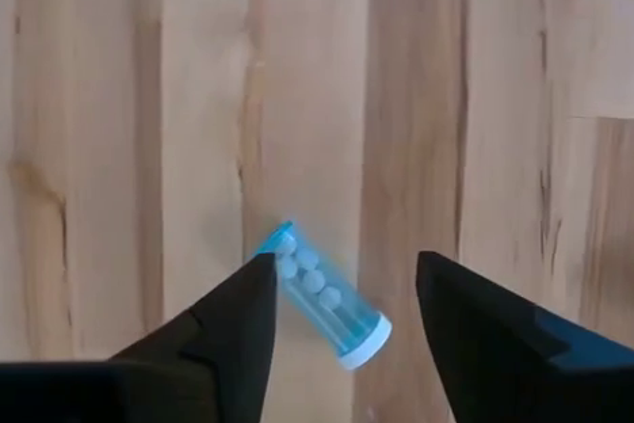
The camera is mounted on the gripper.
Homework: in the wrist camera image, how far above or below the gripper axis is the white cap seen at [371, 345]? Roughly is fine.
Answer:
7cm down
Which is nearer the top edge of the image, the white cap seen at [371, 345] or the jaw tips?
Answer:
the jaw tips
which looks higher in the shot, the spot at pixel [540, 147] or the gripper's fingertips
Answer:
the spot at pixel [540, 147]
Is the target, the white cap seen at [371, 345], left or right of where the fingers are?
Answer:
right
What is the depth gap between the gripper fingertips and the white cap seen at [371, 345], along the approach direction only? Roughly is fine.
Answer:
5cm
